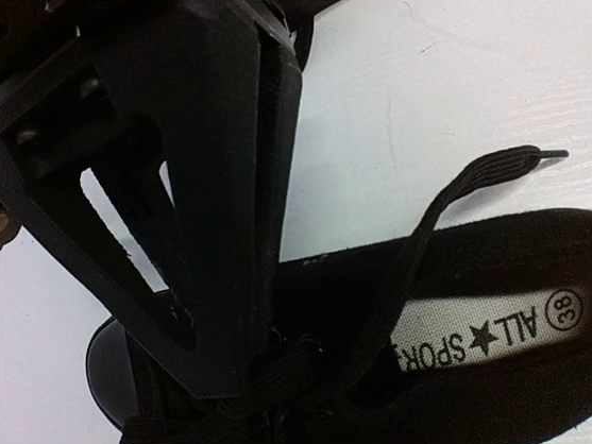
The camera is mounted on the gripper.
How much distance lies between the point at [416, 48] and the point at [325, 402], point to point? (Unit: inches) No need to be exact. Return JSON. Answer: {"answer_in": 6}
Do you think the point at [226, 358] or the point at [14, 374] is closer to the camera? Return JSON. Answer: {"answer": "point at [226, 358]"}
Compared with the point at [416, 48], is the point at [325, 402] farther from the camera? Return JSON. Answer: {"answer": false}
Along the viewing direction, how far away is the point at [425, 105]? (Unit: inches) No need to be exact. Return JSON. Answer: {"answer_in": 6}
